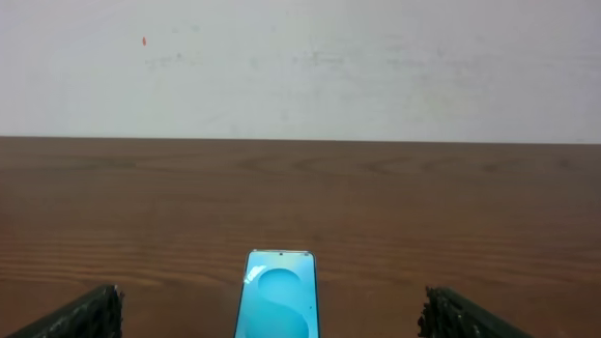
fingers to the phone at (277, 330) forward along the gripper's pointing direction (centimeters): 12
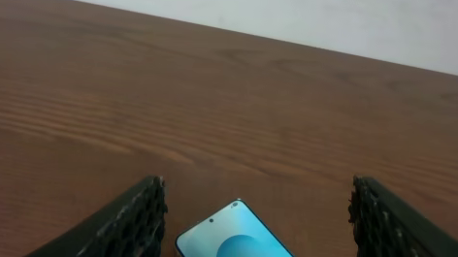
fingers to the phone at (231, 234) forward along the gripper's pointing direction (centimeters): 10
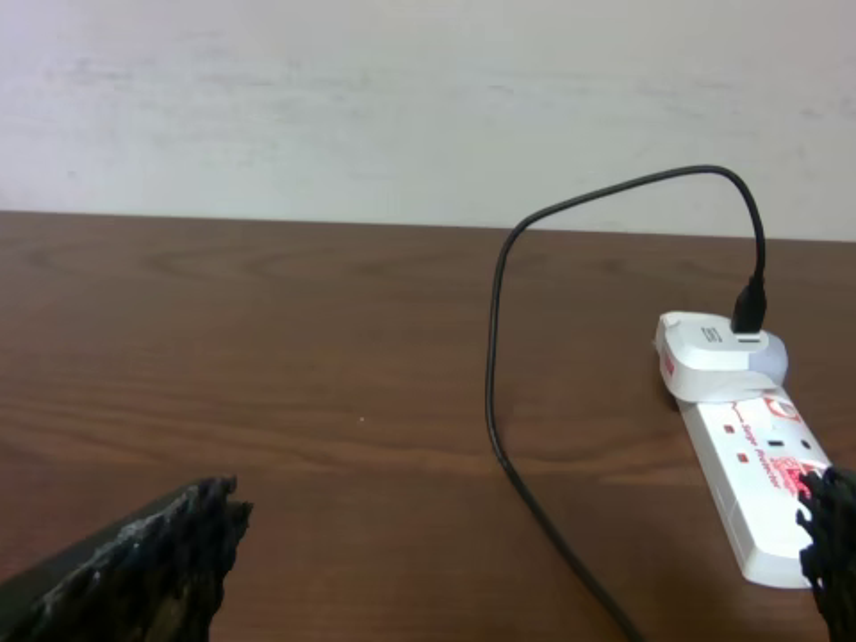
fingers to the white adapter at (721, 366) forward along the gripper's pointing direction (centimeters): 22
